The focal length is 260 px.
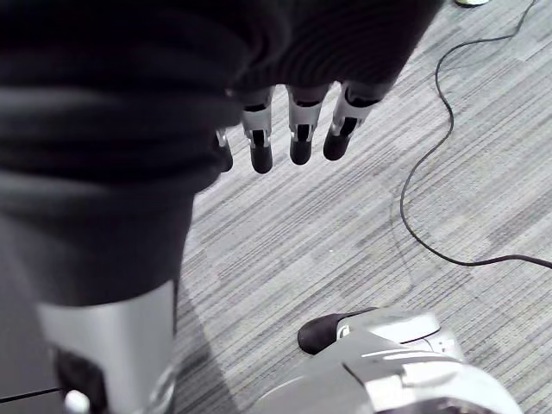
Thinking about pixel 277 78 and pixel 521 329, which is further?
pixel 521 329

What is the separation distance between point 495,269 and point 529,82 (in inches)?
17.93

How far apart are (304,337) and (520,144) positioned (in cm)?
62.3

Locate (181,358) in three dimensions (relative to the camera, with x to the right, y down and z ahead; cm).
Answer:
(-21.7, 35.4, 64.8)

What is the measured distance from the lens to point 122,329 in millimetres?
62

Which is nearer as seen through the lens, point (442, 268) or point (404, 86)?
point (442, 268)

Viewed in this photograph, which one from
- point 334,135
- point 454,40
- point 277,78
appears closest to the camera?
point 277,78

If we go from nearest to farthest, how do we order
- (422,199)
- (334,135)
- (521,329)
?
(334,135) < (521,329) < (422,199)

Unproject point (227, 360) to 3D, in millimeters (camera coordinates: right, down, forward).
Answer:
(-97, 337, 610)

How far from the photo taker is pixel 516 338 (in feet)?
1.502

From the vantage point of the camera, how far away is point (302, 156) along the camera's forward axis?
7.09 inches

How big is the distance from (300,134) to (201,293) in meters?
0.619

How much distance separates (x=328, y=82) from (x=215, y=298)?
0.659 metres

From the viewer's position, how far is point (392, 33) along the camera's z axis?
0.065 m

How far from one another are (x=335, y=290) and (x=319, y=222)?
0.544ft

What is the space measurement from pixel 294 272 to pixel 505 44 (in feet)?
2.553

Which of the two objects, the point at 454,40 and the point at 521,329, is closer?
the point at 521,329

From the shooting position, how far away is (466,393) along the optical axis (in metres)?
0.138

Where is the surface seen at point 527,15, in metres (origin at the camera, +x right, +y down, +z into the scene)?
(0.670, -0.520, 0.643)

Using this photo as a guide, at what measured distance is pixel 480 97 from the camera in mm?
616

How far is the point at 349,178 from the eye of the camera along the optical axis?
660 millimetres

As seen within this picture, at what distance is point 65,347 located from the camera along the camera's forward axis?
0.187 feet

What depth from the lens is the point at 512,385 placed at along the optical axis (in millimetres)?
438
